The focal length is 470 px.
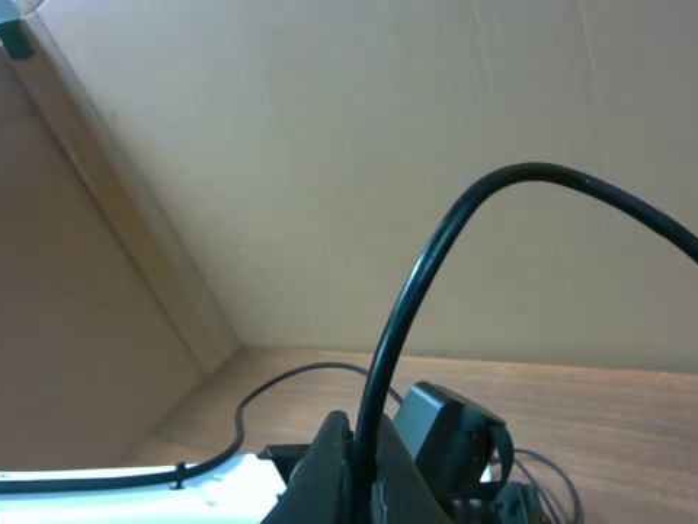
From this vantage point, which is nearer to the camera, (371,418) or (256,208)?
(371,418)

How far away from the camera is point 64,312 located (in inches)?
32.81

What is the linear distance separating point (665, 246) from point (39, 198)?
932 mm

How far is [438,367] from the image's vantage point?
0.74 m

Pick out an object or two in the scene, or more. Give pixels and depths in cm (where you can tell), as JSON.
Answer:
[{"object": "black cable", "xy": [525, 173]}, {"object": "plain tan wall", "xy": [335, 173], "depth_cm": 67.5}]

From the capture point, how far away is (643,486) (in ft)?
1.47

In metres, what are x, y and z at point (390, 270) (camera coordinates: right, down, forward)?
(0.064, 0.012, 0.723)

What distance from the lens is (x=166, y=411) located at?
3.135 ft

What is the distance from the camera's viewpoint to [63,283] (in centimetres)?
83.5

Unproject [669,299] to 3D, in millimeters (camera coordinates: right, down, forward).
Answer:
(361, 42, 518)

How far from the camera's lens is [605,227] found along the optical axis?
51.3 centimetres

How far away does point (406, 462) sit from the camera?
0.07 meters

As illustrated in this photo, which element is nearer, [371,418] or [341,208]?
[371,418]

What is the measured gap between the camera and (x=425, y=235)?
2.134 ft

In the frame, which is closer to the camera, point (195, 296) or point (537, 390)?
point (537, 390)

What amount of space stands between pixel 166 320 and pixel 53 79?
48.7cm

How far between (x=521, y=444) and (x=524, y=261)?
22.1 cm

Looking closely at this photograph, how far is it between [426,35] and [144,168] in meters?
0.63
